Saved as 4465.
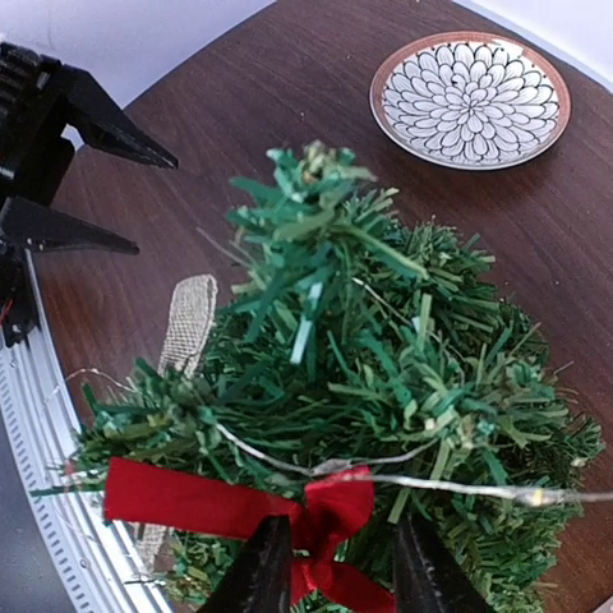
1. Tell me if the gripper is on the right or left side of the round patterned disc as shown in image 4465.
left
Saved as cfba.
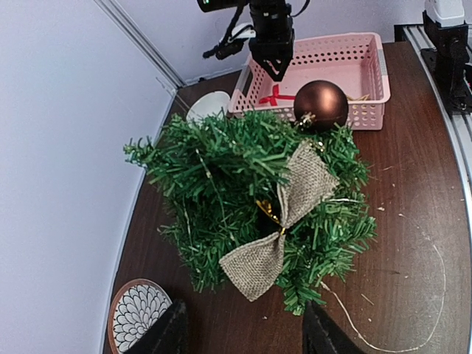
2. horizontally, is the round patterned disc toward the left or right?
left
